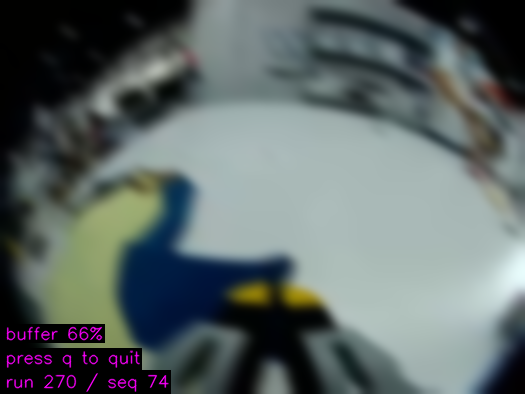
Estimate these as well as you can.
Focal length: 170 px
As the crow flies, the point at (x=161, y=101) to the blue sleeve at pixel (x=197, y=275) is 108.0 in.
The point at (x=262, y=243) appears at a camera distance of 7.6 in.
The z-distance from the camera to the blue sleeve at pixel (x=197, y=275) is 5.7 in.
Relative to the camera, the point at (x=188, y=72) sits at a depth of 64.5 in.
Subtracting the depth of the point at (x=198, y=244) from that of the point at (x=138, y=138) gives 13.8 in.
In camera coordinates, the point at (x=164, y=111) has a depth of 66.2 in.
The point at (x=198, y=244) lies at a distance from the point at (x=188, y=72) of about 102.4 in.
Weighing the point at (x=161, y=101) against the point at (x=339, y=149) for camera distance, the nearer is the point at (x=339, y=149).
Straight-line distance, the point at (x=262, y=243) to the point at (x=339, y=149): 11.9 in.
